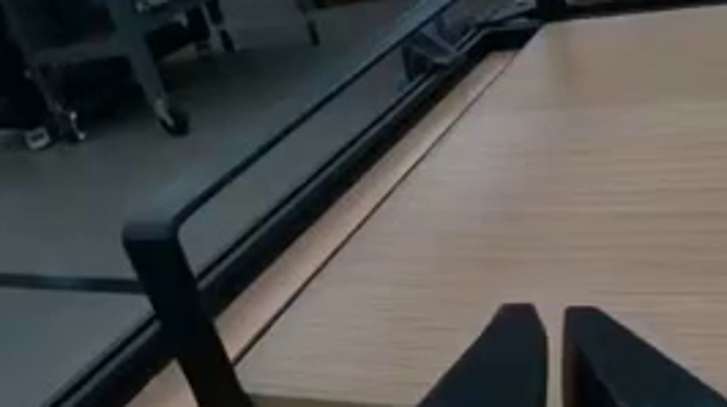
the spot at pixel (105, 140)/the spot at pixel (25, 405) farther from lens ... the spot at pixel (105, 140)
the spot at pixel (36, 391)/the spot at pixel (102, 9) farther from lens ... the spot at pixel (102, 9)
the spot at pixel (239, 39)/the spot at pixel (9, 75) farther from lens ... the spot at pixel (239, 39)
direct distance the spot at pixel (102, 9)–the spot at pixel (25, 405) ... 1.85 meters
the spot at pixel (195, 140) depth from viewpoint ... 3.32 meters
Distance (the spot at pixel (9, 75), the spot at pixel (105, 140)) ... 0.42 meters
